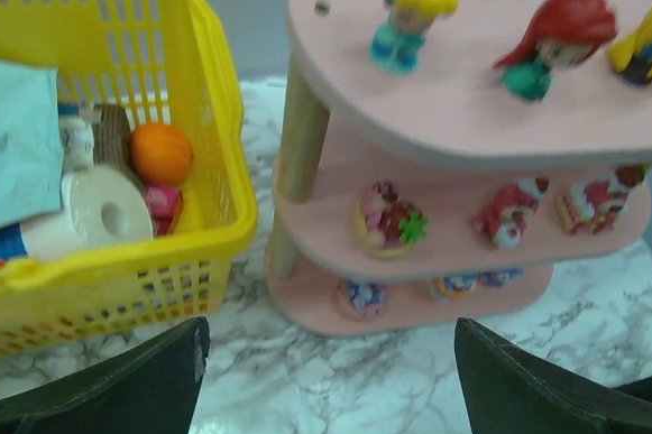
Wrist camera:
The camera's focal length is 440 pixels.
Estimate how far the red toy at x=504, y=218 lies from the red-haired toy at x=568, y=29 in the physical scene. Round it. Tell me briefly.
=> 19 cm or so.
Could you estimate how far the yellow-haired toy at x=398, y=38 is from the camera? Round it. Tell me briefly.
=> Roughly 20 cm from the viewpoint.
How wide is the red toy at x=504, y=218, for grasping purposes? Round it. Tell me briefly.
=> That'd be about 3 cm.
Compute the real length of the red toy at x=504, y=218. Round it. Tell me briefly.
=> Estimated 7 cm.
